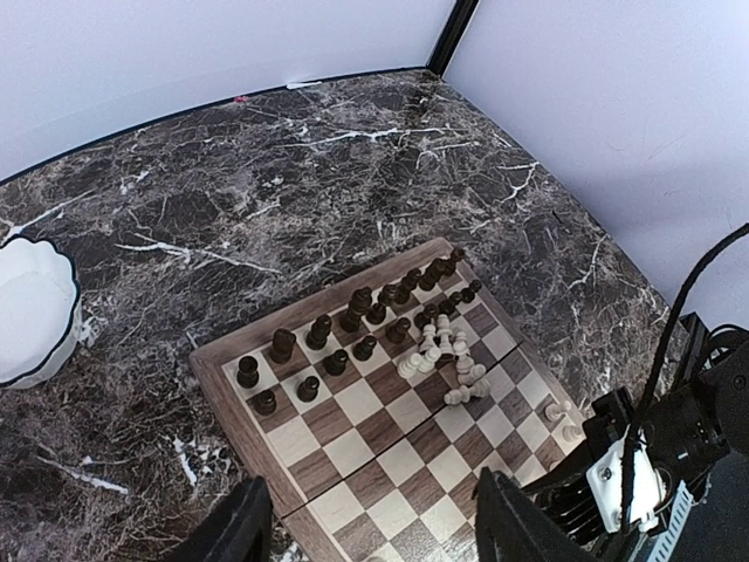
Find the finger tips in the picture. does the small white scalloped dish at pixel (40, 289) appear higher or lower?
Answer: In the picture, the small white scalloped dish at pixel (40, 289) appears higher than the finger tips.
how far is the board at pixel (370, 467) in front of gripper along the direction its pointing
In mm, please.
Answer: Approx. 138mm.
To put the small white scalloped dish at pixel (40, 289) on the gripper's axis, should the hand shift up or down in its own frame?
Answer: The gripper should go down.
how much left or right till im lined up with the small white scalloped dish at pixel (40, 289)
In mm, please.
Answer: 301mm to the left, approximately.
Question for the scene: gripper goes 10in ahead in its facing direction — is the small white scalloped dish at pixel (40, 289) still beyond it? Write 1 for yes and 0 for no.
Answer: 0
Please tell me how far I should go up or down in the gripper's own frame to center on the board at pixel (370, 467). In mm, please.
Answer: It's 154mm down in the gripper's frame.
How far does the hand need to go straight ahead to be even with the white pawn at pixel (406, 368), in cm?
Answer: 20.4cm more.
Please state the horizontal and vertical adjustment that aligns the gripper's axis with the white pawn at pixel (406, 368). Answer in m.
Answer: Go 0.031m to the right and 0.107m down.
